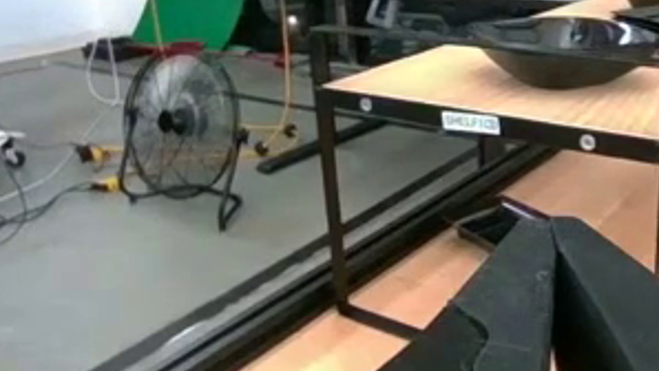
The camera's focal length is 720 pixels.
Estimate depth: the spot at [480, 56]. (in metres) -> 0.46
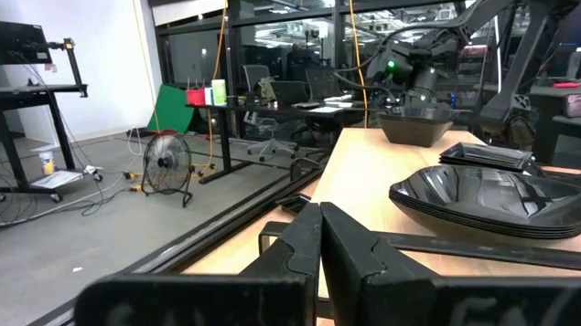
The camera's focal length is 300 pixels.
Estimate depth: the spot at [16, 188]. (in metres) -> 2.82
